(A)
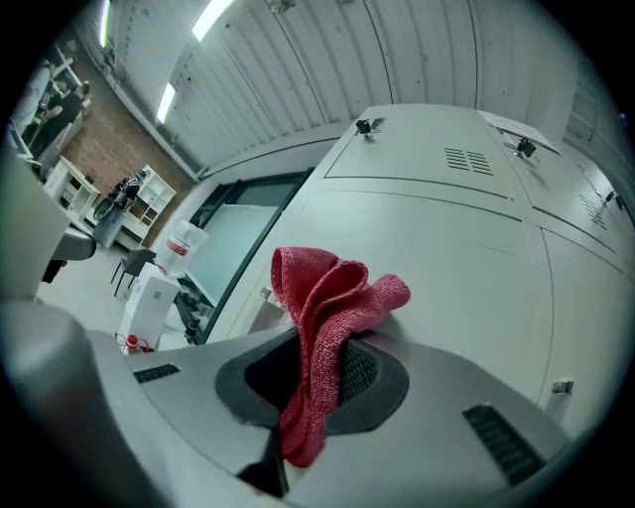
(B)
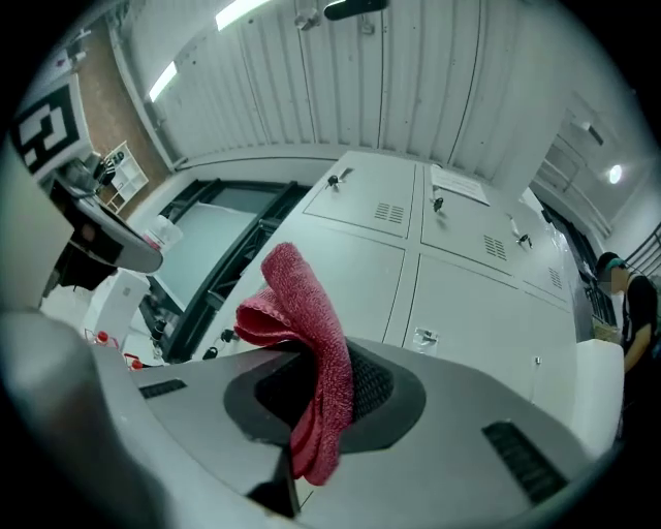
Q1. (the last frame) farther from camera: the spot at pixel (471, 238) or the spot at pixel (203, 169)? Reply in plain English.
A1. Of the spot at pixel (471, 238) and the spot at pixel (203, 169), the one sitting further away is the spot at pixel (203, 169).

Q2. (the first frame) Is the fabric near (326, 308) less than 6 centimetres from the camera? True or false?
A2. false

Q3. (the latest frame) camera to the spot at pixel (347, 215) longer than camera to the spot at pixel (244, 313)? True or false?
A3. true

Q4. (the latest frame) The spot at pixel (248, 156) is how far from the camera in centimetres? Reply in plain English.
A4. Along the camera's viewing axis, the spot at pixel (248, 156) is 178.9 centimetres out.

